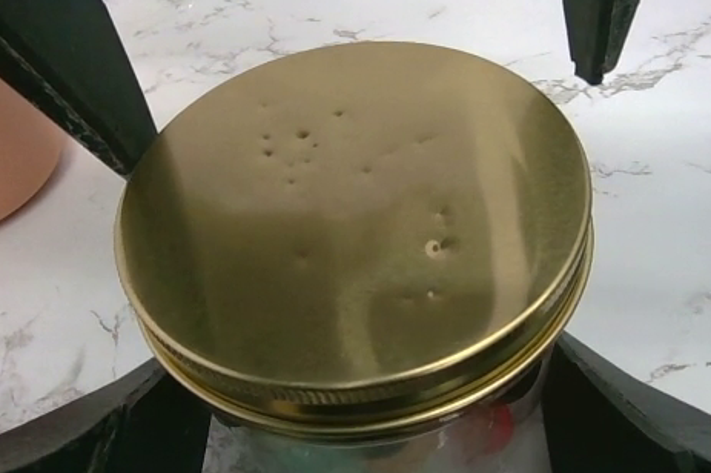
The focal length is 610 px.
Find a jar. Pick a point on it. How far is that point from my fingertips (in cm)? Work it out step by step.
Where the fingertips would meet: at (379, 347), depth ≈ 14.9 cm
Jar: at (355, 232), depth ≈ 9.5 cm
Forward = object depth - fingertip depth = 9.5 - 14.9 = -5.4 cm
Right of the fingertips ≈ -0.3 cm
Down from the fingertips ≈ -2.5 cm
Distance = √(forward² + right² + down²) = √((-5.4)² + (-0.3)² + (-2.5)²) = 6.0 cm
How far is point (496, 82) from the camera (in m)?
0.113
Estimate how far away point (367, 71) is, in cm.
11.9
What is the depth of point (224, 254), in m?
0.095
